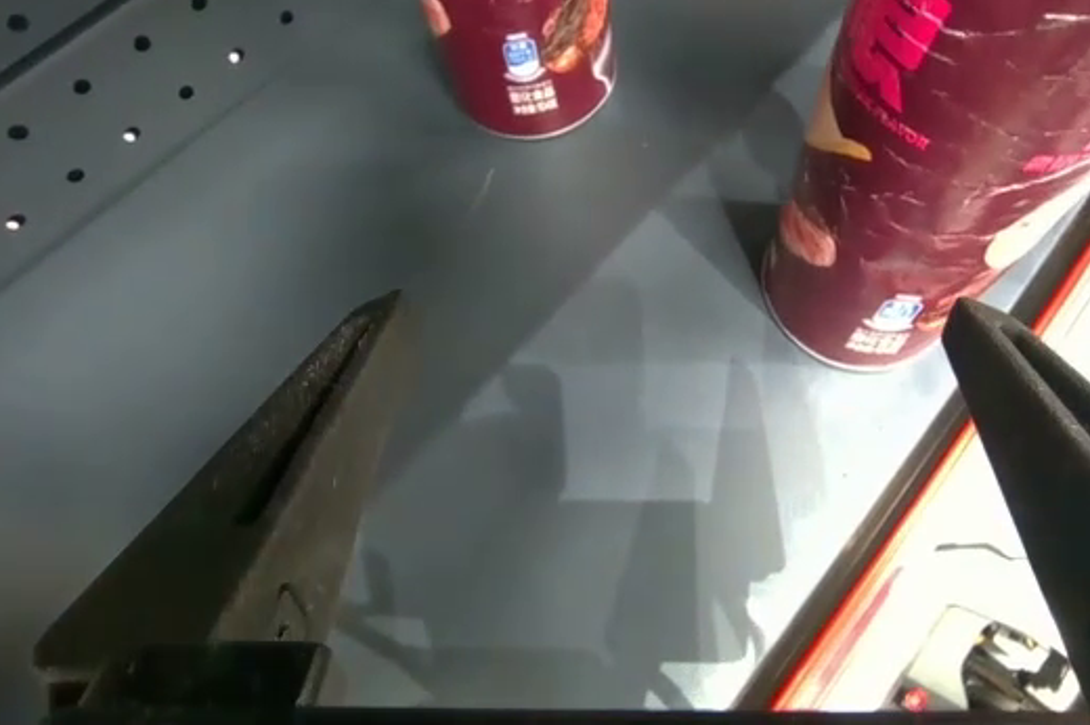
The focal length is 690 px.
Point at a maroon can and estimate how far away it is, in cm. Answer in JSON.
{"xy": [520, 22], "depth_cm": 20.4}
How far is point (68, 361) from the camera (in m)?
0.20
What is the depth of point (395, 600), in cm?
18.3
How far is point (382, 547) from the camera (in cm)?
18.7
